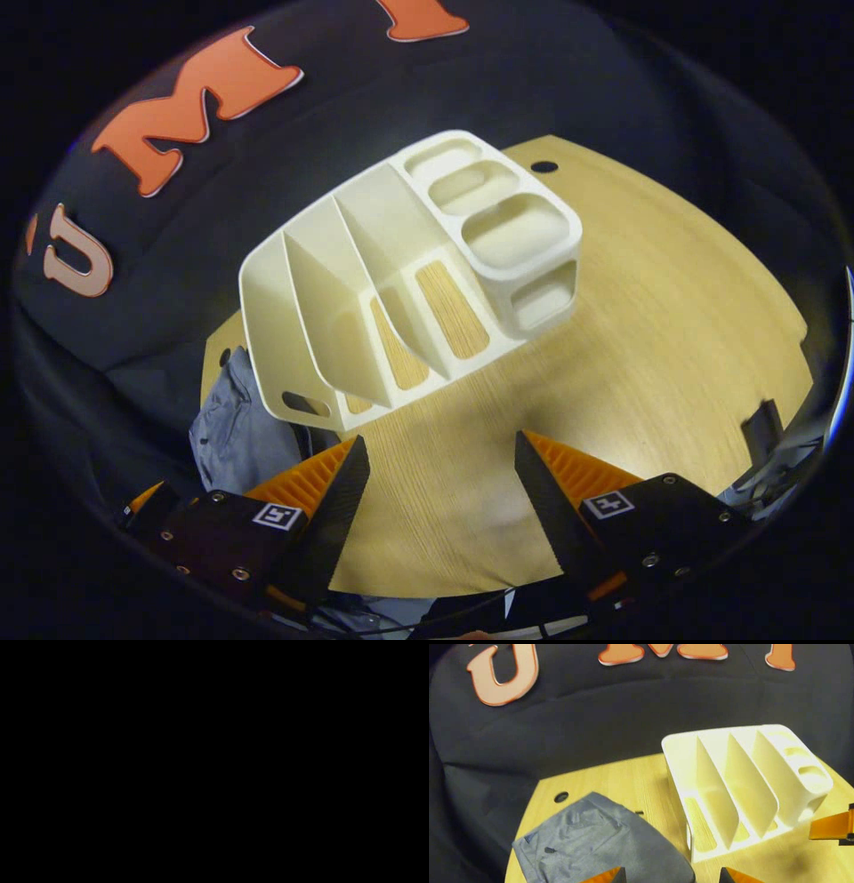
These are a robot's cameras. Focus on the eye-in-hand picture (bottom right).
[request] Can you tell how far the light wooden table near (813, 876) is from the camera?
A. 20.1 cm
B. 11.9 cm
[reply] A
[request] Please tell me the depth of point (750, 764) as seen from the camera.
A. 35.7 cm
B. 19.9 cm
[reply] A
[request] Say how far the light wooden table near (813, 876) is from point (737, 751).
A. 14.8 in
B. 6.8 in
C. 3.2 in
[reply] A
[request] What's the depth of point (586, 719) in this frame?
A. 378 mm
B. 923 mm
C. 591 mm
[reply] C
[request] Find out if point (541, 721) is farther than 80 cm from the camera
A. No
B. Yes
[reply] A
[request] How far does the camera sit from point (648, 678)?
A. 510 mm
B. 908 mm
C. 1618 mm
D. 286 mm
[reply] A
